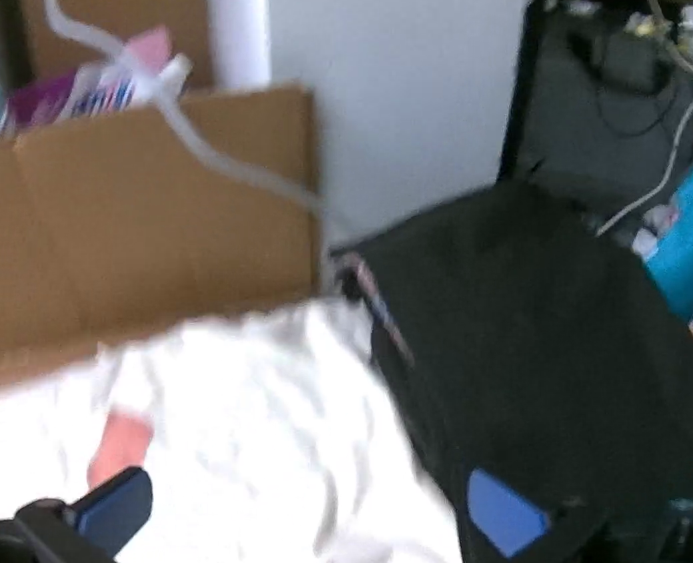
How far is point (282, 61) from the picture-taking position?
363mm

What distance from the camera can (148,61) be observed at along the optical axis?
1.404ft

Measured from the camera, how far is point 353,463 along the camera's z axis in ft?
1.094

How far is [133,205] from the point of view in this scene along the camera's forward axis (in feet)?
1.254

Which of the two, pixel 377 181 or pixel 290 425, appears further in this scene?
pixel 377 181

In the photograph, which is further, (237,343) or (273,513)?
(237,343)

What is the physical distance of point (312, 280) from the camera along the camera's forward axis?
19.12 inches

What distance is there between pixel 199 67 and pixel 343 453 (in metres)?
0.532

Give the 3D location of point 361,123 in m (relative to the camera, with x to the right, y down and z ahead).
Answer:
(0.015, -0.137, 0.414)

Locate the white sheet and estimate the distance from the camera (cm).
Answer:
(249, 419), 35.7 cm

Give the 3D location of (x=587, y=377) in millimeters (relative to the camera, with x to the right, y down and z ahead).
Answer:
(159, 58, 295)

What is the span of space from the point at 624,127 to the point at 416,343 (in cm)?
56.5

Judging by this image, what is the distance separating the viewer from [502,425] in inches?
10.25

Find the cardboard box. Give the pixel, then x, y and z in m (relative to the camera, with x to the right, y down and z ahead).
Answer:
[49, 232], at (-0.254, -0.050, 0.373)

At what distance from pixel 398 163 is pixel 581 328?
221 millimetres

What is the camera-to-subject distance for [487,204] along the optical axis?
1.370 ft

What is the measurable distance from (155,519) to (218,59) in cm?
53.8

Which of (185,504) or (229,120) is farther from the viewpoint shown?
(229,120)

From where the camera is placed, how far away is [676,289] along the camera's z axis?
13.97 inches
